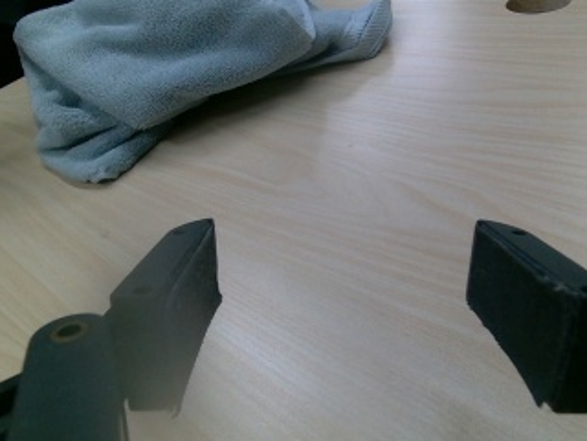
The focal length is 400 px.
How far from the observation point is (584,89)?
9.43 inches

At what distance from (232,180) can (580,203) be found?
0.637ft

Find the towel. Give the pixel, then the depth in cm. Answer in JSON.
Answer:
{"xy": [167, 63], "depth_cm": 29.2}

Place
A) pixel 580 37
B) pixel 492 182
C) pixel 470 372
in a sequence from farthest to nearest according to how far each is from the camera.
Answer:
pixel 580 37 > pixel 492 182 > pixel 470 372

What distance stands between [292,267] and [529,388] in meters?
0.13

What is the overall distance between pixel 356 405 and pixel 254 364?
0.05 metres

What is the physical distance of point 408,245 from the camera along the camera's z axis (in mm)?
191

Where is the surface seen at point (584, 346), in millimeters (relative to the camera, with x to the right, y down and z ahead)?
(50, 21, 66)

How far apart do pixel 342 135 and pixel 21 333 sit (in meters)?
0.22

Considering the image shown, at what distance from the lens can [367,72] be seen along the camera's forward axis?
1.058 feet

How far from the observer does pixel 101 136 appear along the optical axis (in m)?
0.31

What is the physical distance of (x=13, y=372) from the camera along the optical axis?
0.19 meters

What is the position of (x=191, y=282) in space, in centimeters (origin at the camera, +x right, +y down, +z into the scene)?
(-2.1, 1.3, 8.3)

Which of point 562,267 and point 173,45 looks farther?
point 173,45

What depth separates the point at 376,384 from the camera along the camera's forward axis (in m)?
0.15

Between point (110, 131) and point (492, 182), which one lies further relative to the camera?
point (110, 131)

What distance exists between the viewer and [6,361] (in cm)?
20.0

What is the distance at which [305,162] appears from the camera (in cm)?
25.8
